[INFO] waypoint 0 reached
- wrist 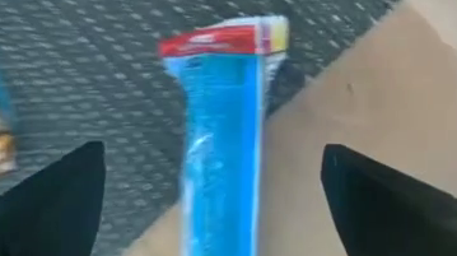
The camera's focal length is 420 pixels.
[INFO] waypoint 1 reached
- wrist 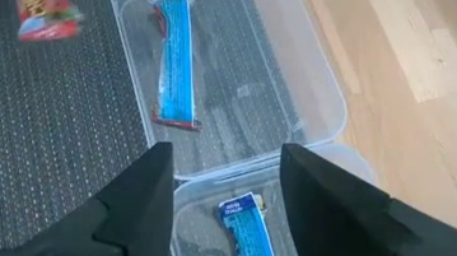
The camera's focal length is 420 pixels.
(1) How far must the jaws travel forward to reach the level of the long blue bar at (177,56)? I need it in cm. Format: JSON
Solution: {"answer_cm": 24.4}
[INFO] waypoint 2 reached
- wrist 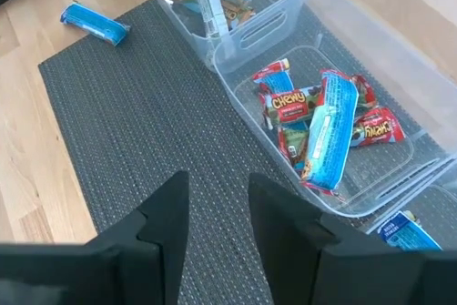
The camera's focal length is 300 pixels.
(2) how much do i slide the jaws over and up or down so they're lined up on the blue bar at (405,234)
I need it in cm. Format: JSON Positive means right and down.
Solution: {"right_cm": 18.0, "down_cm": 11.3}
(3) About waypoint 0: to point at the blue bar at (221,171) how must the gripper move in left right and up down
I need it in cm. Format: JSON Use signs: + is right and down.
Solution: {"right_cm": 0.0, "down_cm": 0.2}
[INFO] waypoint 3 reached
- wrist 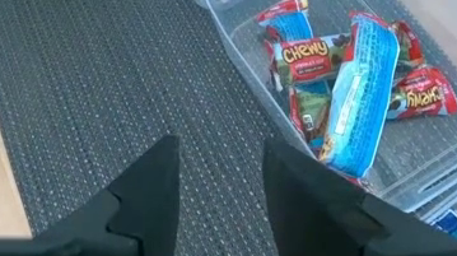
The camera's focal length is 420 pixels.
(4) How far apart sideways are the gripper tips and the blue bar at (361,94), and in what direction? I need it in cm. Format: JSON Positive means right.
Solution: {"right_cm": 9.7}
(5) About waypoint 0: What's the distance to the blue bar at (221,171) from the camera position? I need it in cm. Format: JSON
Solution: {"answer_cm": 11.0}
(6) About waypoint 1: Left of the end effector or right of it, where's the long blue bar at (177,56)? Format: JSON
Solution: {"answer": "left"}
